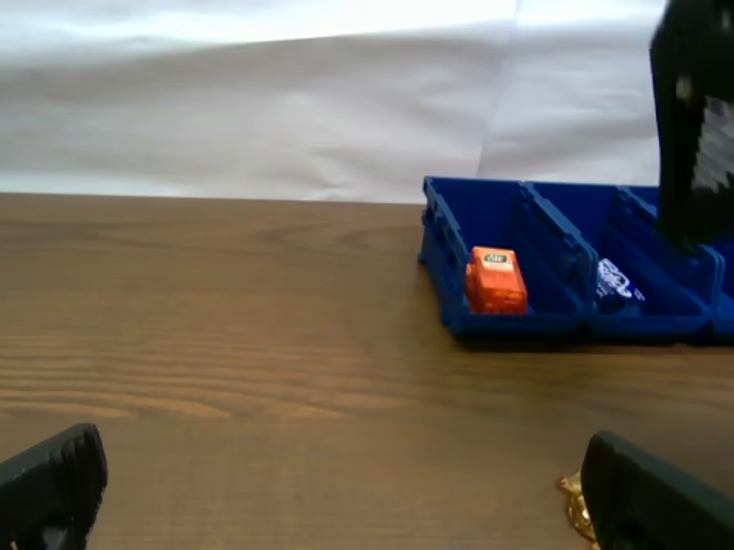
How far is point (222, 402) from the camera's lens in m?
0.324

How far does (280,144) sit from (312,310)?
244mm

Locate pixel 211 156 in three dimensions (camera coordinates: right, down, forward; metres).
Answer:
(-0.184, -0.140, 0.575)

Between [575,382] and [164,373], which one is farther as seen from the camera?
[575,382]

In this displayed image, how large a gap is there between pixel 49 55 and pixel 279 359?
42.7cm

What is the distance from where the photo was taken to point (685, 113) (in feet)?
0.591

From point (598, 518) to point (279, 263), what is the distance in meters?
0.421

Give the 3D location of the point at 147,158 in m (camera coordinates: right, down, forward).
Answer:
(-0.260, -0.138, 0.568)

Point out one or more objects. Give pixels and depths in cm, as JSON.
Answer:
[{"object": "tray", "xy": [551, 312], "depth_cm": 41.6}, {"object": "blue-white candy", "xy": [615, 281], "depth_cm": 43.8}, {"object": "orange candy", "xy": [494, 281], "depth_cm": 40.0}]

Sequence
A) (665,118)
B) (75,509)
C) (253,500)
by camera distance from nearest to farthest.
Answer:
(75,509), (665,118), (253,500)

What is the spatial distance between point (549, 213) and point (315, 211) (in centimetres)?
27.5

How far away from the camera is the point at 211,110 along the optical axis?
54.7 cm

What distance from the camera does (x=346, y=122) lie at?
1.860 feet

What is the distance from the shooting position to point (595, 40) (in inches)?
21.46

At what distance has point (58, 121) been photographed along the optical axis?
538 millimetres

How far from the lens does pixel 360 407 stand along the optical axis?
334 mm

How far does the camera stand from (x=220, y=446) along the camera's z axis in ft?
0.964

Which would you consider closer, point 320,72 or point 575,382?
point 575,382
